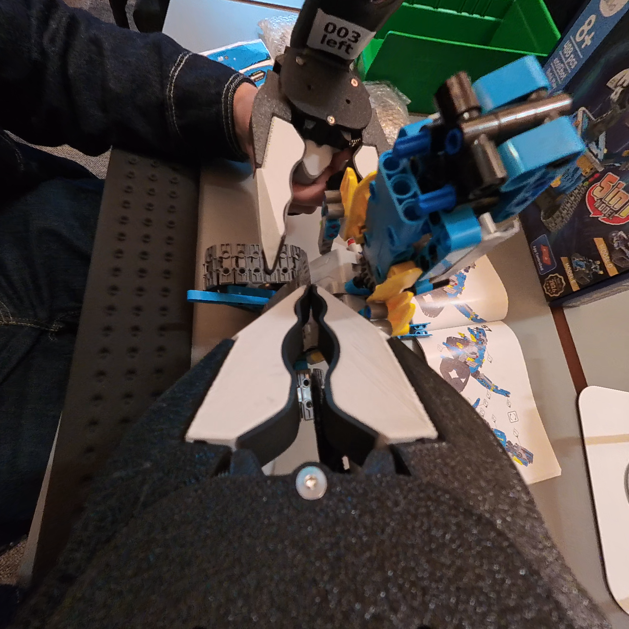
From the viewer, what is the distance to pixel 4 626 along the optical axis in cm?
18.4

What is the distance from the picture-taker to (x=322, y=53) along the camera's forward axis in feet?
0.619

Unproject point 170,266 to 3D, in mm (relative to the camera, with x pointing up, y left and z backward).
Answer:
(53, 159, -292)

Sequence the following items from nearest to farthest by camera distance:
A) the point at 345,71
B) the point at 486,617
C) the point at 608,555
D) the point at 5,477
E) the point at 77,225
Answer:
the point at 486,617 → the point at 345,71 → the point at 608,555 → the point at 5,477 → the point at 77,225

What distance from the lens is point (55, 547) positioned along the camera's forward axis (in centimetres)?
20.3

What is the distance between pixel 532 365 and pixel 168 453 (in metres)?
0.420

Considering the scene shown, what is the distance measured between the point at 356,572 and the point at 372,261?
0.321 feet

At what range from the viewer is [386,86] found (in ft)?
1.314

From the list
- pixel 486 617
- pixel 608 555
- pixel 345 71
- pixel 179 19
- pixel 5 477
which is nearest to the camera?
pixel 486 617

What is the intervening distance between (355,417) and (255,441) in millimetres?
26

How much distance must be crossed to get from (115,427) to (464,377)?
363mm

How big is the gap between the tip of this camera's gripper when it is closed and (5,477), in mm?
433

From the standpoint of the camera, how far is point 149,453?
0.198 feet

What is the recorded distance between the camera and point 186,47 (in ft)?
1.417

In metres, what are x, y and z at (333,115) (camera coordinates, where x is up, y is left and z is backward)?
(0.142, -0.014, -0.189)

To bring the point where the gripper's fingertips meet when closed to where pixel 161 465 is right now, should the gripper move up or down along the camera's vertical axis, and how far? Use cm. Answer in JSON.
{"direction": "down", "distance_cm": 4.8}

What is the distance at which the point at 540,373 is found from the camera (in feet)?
1.102

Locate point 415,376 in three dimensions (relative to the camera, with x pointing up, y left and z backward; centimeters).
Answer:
(-1.9, -3.0, -8.0)

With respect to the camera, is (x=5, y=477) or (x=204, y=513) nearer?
(x=204, y=513)

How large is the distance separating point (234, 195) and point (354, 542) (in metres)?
0.388

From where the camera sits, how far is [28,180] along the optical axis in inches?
13.97

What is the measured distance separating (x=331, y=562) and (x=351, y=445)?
0.100 feet

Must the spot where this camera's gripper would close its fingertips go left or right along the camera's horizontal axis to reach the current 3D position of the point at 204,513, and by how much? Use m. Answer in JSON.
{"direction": "left", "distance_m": 0.019}

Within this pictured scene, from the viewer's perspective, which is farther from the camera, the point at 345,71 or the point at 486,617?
the point at 345,71

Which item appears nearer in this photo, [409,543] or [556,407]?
[409,543]

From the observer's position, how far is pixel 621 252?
0.281 meters

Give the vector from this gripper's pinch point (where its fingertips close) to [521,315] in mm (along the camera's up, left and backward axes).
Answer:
(-17, -282, -207)
